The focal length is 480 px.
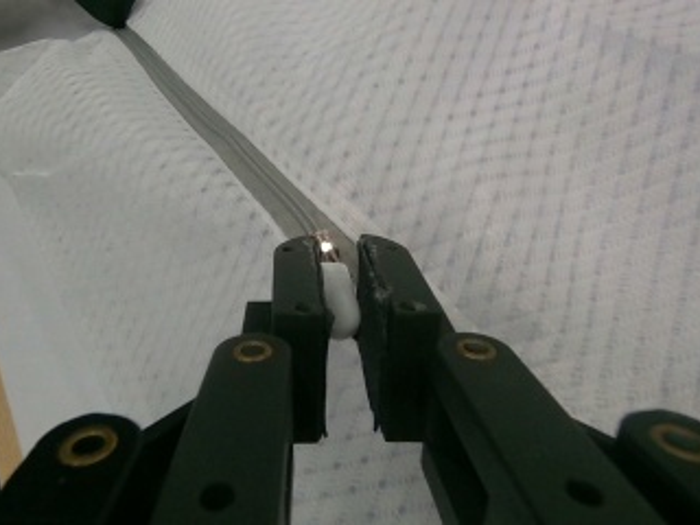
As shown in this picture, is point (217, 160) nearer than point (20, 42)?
Yes

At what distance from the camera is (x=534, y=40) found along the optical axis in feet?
0.521

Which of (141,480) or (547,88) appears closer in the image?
(141,480)

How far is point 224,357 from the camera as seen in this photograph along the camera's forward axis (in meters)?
0.067

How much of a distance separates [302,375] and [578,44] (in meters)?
0.140

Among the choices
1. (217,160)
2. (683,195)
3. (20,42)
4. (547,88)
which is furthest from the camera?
(20,42)

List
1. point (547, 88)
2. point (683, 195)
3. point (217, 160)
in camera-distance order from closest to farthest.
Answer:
point (683, 195)
point (547, 88)
point (217, 160)

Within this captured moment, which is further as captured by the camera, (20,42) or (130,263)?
(20,42)

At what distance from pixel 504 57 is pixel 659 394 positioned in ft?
0.360

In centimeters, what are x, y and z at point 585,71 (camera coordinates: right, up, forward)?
(7.1, 5.8, 15.0)

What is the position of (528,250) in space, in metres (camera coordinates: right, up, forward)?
(0.049, 0.003, 0.135)

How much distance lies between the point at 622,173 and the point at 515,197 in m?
0.028

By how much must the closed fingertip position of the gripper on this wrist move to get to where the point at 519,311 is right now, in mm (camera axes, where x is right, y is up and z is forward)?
(46, -7, 18)

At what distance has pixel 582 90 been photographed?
14.8 centimetres

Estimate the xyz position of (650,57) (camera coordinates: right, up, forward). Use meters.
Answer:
(0.087, 0.059, 0.145)

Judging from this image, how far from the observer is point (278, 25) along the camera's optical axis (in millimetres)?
196

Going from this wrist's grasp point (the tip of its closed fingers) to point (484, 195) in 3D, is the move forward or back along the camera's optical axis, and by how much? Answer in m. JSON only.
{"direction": "forward", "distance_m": 0.031}

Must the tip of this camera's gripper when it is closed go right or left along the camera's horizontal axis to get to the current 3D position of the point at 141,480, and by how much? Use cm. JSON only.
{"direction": "left", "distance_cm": 2.4}

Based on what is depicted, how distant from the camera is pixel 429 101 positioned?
0.531ft

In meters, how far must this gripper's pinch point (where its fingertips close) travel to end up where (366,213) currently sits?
0.043

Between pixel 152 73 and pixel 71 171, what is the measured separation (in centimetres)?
5.9

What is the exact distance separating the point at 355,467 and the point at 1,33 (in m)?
0.332

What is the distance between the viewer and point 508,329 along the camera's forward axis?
12.8cm

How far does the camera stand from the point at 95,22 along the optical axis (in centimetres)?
24.2

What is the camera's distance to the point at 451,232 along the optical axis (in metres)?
0.143

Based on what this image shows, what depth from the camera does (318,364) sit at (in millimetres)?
76

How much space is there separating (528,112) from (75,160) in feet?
0.582
